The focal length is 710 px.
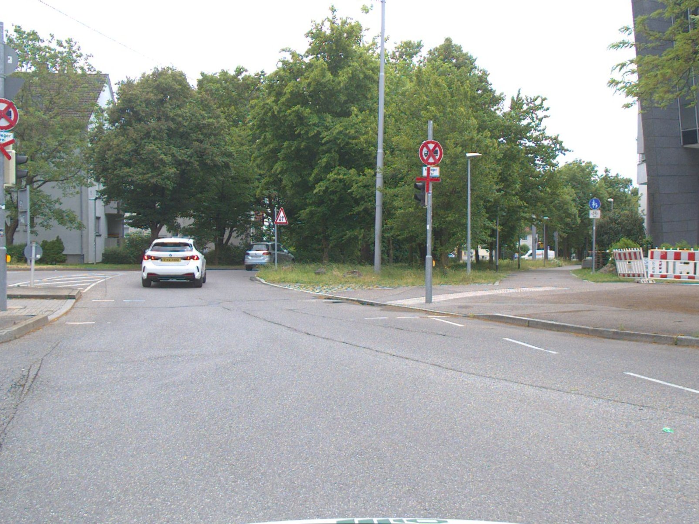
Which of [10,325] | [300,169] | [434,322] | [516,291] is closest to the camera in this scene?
[10,325]

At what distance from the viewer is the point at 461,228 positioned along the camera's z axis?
83.1 feet

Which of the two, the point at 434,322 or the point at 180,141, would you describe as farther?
the point at 180,141

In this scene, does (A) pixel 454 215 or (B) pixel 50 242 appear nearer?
(A) pixel 454 215

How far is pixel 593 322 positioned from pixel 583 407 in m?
6.33

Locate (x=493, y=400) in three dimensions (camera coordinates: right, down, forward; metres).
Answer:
(1.36, 1.25, 6.69)

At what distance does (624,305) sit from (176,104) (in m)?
32.2

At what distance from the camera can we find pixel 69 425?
5.82 meters

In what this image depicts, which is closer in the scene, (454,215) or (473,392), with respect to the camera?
(473,392)

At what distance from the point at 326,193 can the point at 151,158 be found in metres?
12.3

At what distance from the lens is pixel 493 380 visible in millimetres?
7664

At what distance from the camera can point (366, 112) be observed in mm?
32939

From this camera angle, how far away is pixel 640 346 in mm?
10716

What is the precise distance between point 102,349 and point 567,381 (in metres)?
6.16

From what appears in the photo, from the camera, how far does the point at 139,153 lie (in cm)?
3909

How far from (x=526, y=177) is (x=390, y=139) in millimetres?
15713

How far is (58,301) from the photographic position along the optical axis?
16194 mm

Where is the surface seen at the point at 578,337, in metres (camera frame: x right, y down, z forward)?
(3.78, 1.19, 11.63)

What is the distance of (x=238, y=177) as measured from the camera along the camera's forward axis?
47.4 meters

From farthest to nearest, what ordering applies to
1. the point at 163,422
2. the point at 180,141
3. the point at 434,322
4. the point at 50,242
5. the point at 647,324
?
the point at 50,242 > the point at 180,141 > the point at 434,322 > the point at 647,324 > the point at 163,422

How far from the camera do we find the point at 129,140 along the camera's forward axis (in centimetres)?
3920

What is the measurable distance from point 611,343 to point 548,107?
36798 mm

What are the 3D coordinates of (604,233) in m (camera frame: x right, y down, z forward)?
(13.52, -1.43, 37.29)
